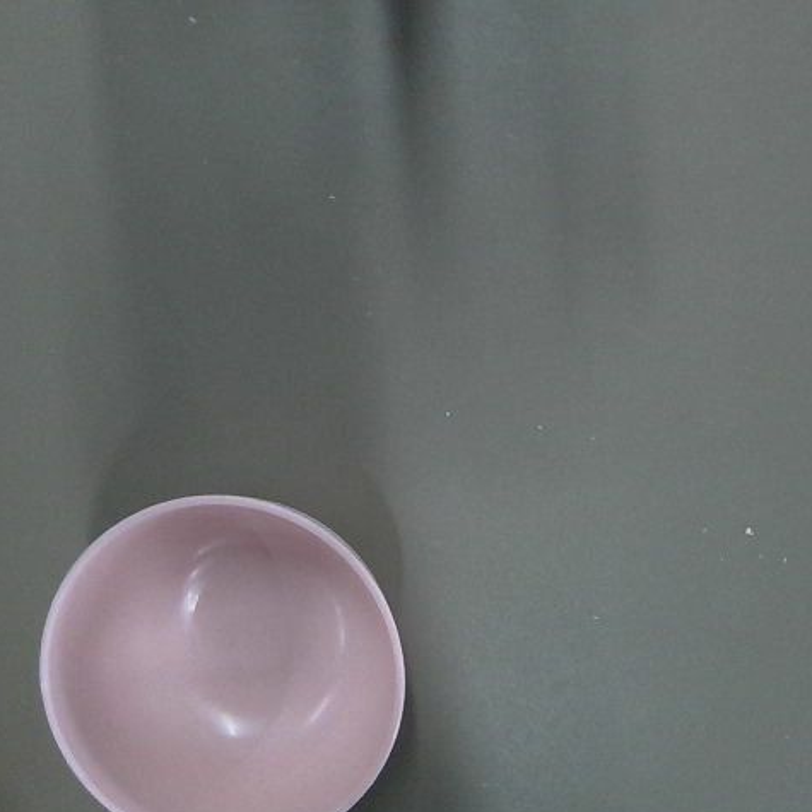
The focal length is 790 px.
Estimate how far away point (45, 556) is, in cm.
34.7
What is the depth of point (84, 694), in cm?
30.5
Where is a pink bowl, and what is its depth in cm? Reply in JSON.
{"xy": [223, 665], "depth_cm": 33.9}
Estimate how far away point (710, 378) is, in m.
0.33
